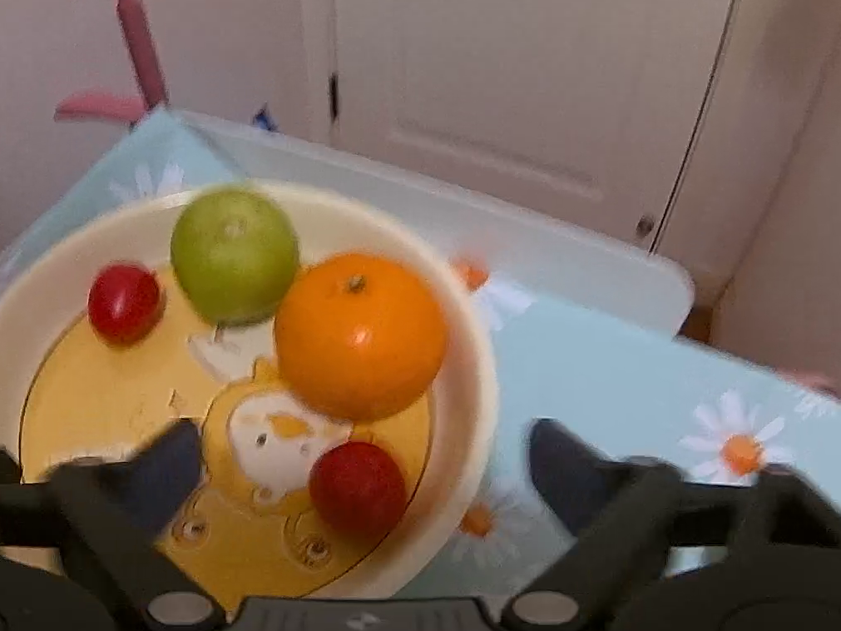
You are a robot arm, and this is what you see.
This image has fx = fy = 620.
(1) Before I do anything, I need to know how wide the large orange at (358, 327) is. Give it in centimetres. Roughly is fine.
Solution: The large orange at (358, 327): about 6 centimetres.
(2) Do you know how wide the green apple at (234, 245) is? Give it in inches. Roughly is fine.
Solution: That'd be about 2 inches.
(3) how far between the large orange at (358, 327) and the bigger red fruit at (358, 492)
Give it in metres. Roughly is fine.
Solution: That's roughly 0.05 metres.
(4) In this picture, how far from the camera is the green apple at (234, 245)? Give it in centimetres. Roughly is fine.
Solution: Roughly 23 centimetres from the viewpoint.
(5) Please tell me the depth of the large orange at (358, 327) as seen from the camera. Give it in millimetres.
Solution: About 201 millimetres.
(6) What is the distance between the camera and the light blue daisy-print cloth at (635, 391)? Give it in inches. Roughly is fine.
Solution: Estimated at 9 inches.
